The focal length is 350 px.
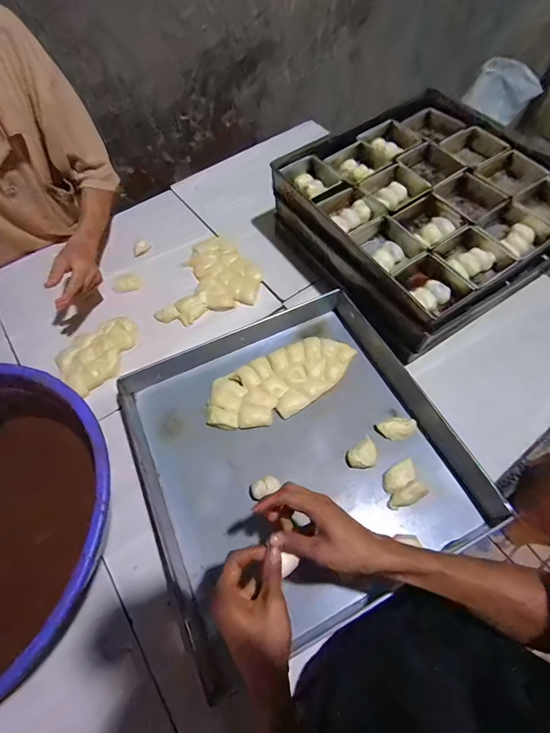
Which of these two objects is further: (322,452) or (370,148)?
(370,148)

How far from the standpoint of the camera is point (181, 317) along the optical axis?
0.71 meters

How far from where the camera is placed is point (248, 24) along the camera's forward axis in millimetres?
1123

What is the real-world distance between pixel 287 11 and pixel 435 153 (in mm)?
883

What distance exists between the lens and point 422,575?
367 mm

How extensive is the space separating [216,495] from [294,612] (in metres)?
0.19

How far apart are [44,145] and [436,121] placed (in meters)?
0.84

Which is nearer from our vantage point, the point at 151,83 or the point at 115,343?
the point at 115,343

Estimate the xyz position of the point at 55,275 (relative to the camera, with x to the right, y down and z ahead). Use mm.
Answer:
(-403, -168, 636)

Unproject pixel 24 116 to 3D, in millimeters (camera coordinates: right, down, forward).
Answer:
(-457, -456, 632)

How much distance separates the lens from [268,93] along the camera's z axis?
1281 mm

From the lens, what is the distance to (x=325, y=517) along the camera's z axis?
0.38m

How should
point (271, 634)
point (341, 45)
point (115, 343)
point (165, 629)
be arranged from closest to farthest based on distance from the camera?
point (271, 634) < point (165, 629) < point (115, 343) < point (341, 45)

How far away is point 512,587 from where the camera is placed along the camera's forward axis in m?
0.37

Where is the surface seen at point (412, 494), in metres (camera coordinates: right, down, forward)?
(0.206, 0.192, 0.519)

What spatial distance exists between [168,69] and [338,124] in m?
0.78

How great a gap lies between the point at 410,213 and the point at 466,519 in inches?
22.17

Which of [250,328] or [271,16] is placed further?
[271,16]

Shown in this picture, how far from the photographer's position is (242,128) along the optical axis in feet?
4.21

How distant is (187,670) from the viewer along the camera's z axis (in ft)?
1.47

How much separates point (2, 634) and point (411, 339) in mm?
740

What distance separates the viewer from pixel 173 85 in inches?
44.01

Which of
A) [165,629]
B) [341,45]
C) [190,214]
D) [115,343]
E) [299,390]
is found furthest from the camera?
[341,45]
